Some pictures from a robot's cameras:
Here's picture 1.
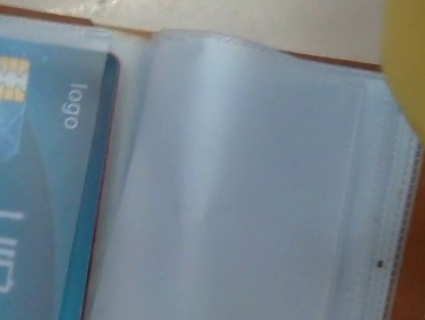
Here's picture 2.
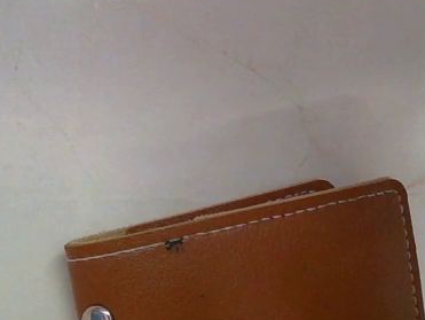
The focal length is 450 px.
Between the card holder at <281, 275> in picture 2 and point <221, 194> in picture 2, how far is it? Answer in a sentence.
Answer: The distance separating point <221, 194> in picture 2 and the card holder at <281, 275> in picture 2 is roughly 1 in.
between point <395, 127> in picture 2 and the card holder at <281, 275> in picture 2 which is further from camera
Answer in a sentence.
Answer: Of point <395, 127> in picture 2 and the card holder at <281, 275> in picture 2, the more remote from the camera is point <395, 127> in picture 2.
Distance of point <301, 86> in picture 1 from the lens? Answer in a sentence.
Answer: Looking through the camera, point <301, 86> in picture 1 is about 5 in away.
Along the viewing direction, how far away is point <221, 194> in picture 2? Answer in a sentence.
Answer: Point <221, 194> in picture 2 sits 4 in from the camera.
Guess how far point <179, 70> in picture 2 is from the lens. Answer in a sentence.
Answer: Judging by eye, point <179, 70> in picture 2 is 4 in from the camera.
